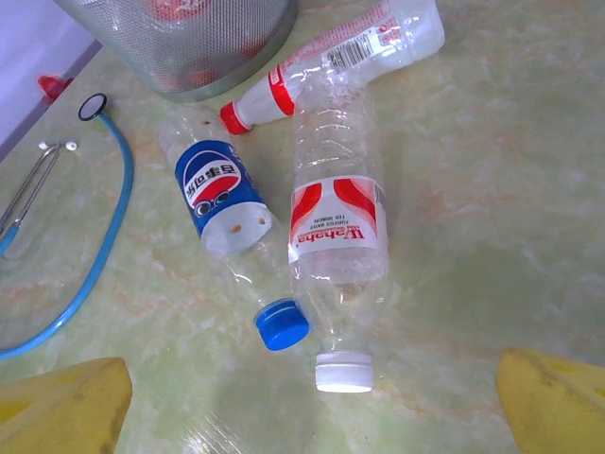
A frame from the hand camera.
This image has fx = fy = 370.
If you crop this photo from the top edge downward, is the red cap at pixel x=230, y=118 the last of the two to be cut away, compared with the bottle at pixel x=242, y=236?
no
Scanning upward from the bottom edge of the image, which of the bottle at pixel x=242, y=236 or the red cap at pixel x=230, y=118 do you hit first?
the bottle
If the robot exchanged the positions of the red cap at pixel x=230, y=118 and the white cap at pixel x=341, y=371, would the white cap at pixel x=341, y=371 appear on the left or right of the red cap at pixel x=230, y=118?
left
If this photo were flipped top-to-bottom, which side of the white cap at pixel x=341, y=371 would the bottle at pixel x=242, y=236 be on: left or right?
left
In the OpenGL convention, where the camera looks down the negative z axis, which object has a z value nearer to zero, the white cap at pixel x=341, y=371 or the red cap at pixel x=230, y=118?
the white cap
